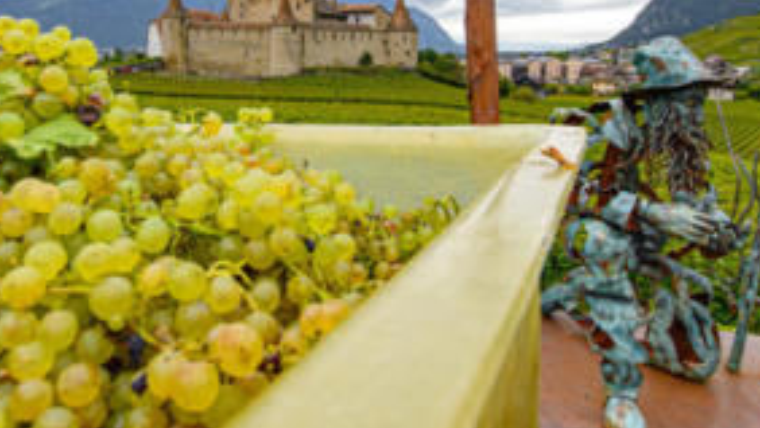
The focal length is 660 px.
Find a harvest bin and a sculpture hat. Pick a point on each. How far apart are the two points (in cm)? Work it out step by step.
Harvest bin: pixel (410, 343), depth ≈ 62.0 cm
Sculpture hat: pixel (669, 65), depth ≈ 96.5 cm
Difference in the image plane ≈ 50.6 cm
Depth difference = 96.5 − 62.0 = 34.5 cm
Distance = √(difference in the image plane² + depth difference²) = √(50.6² + 34.5²) = 61.2 cm
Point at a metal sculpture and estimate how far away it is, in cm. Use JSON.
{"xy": [645, 232], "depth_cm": 103.3}
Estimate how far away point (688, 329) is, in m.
1.074
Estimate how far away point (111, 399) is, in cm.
65.2
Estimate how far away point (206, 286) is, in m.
0.668
